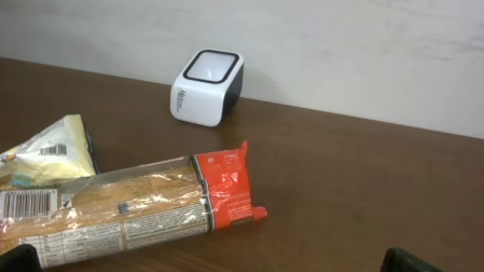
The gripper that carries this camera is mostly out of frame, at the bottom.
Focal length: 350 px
Give the horizontal offset in the image from the fingertips to the printed barcode located at (24,203).
15.3 cm to the left

If the end effector travels 7 cm straight along where it's pointed, does it stop short of the printed barcode located at (24,203)? Answer yes or no.
Yes

